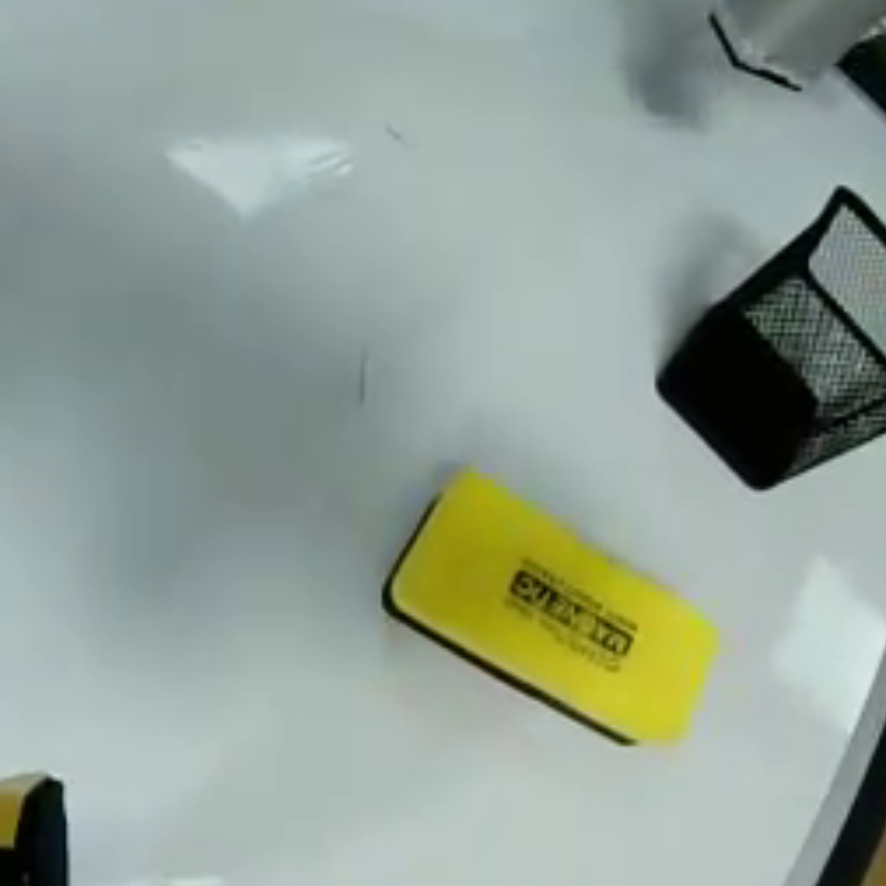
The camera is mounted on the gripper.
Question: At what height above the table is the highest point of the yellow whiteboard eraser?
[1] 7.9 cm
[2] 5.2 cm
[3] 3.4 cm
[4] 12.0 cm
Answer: 3

